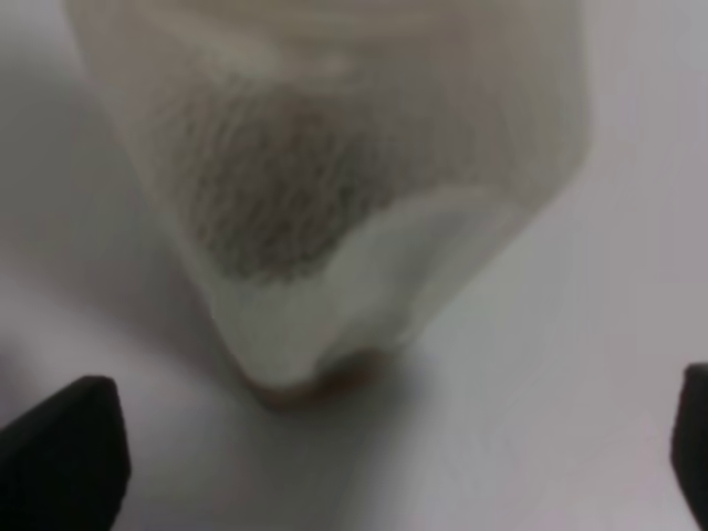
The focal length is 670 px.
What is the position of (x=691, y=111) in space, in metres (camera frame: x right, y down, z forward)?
(0.093, -0.044, 0.189)

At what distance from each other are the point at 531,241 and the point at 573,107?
0.044 m

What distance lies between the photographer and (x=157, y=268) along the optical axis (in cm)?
15.1

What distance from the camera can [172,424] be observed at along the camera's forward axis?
0.139 meters

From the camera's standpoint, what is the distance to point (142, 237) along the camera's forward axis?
0.503ft

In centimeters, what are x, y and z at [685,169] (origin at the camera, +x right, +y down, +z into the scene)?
(8.7, -2.7, 18.1)

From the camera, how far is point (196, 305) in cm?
14.9

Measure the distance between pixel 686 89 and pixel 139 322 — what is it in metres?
0.160

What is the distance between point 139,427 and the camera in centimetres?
13.8

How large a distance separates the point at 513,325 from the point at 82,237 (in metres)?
0.101

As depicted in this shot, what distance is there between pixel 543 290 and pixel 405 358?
39 mm

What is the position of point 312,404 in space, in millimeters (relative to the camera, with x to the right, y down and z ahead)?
(-10, 29, 145)

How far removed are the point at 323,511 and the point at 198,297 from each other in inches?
2.09

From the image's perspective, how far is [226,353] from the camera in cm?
14.6

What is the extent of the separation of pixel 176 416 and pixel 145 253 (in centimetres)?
3.7

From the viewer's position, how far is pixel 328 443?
0.142 m

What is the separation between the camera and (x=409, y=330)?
0.505ft

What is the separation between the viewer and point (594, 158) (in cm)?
17.9
